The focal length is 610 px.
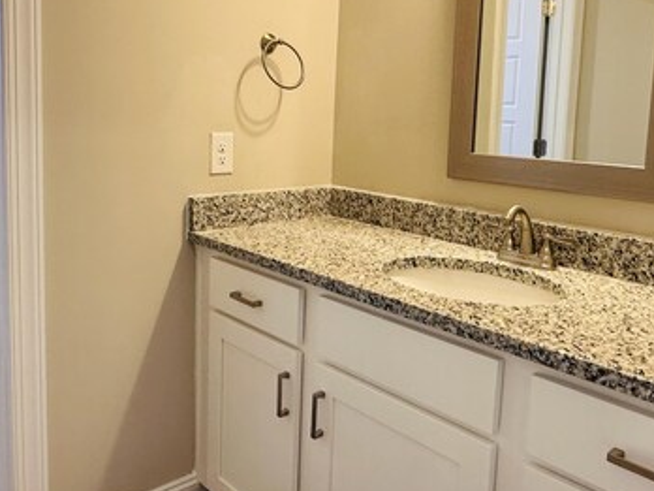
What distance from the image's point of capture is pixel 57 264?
151 centimetres

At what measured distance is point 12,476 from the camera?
1.54 metres

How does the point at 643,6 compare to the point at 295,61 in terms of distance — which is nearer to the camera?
the point at 643,6

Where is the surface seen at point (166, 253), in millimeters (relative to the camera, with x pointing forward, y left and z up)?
(1716, 451, -16)

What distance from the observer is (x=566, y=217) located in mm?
1503

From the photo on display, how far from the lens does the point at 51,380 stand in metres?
1.57

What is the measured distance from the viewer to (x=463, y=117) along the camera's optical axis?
64.9 inches

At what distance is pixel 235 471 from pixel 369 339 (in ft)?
2.28

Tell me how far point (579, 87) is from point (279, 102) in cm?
86

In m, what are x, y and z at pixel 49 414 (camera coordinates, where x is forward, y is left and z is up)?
(1.58, 0.70, -0.42)

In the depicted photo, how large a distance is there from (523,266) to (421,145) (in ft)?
1.63

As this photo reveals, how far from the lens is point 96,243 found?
61.8 inches

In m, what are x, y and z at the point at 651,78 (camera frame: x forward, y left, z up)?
(1.30, -0.69, 0.36)

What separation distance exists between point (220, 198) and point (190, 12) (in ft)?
1.72

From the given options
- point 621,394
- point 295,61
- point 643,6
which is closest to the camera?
point 621,394

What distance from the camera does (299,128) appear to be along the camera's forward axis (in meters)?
1.94

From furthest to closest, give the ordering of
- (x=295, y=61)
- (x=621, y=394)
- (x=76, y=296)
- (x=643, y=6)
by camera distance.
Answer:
(x=295, y=61)
(x=76, y=296)
(x=643, y=6)
(x=621, y=394)

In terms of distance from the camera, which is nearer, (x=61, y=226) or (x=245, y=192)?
(x=61, y=226)

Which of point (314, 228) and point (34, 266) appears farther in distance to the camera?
point (314, 228)

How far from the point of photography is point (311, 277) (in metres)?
1.36

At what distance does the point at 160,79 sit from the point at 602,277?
119cm

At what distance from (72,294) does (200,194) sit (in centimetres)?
43

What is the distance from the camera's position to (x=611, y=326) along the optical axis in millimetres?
1075
